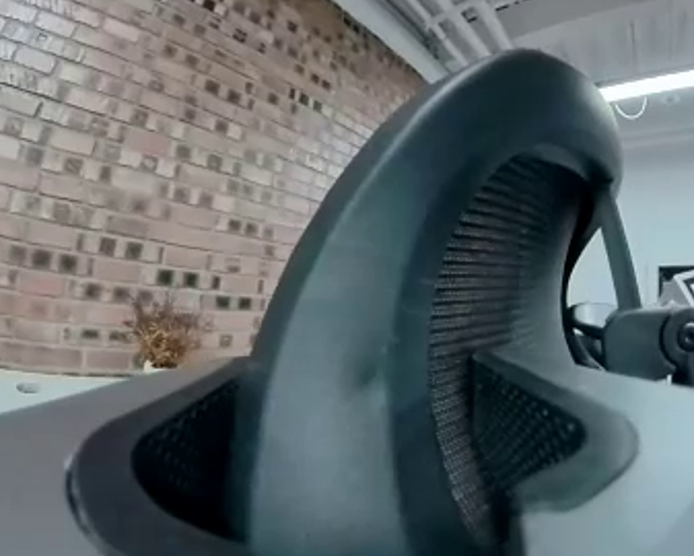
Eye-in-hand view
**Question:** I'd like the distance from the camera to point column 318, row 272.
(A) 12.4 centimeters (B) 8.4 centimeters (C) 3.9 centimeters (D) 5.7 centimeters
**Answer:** (B)

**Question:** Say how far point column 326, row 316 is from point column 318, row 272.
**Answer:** 1.2 centimeters

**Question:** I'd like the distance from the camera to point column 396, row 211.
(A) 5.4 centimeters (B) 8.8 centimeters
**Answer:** (B)

